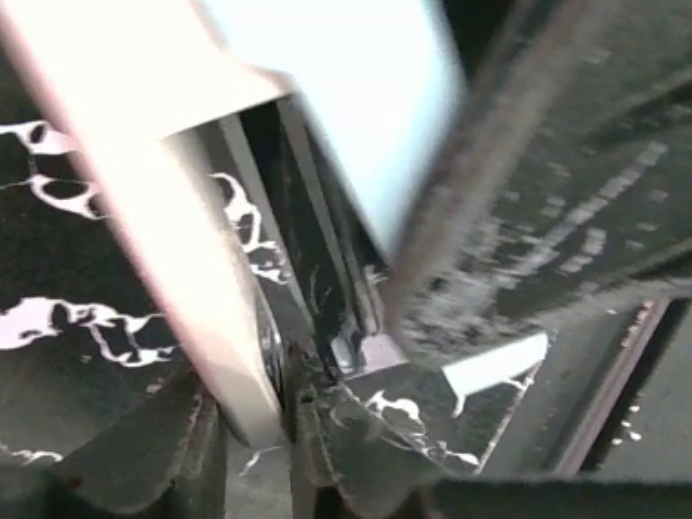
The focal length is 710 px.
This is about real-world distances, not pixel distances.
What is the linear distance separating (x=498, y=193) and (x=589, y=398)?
9.41 inches

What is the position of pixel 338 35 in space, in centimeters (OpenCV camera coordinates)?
(-0.1, -2.3, 7.2)

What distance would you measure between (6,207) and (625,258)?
20.1 cm

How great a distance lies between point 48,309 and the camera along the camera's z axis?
23.1cm

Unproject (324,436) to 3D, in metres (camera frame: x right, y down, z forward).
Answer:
(-0.003, 0.024, 0.095)

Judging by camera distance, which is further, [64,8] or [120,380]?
[120,380]

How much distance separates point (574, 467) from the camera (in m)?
0.295

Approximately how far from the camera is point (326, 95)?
75mm

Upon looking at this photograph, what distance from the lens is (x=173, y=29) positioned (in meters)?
0.069

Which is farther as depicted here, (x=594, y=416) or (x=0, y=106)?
(x=594, y=416)

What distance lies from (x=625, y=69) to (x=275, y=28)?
0.033 metres

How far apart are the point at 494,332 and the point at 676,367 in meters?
0.231

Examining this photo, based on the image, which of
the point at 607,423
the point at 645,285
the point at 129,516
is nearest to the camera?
the point at 129,516

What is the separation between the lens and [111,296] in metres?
0.236

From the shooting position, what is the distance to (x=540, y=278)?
8.6cm

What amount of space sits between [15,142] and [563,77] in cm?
20.2

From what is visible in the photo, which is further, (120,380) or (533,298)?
(120,380)

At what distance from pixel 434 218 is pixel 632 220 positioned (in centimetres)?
2.1

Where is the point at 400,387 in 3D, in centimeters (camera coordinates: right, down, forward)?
(1.9, 4.7, 26.6)

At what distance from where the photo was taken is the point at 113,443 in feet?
0.285

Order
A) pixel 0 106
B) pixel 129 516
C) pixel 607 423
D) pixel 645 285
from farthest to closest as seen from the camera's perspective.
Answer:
pixel 607 423 → pixel 0 106 → pixel 645 285 → pixel 129 516

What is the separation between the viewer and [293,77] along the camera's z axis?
73 mm

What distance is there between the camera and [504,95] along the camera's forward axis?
74 millimetres
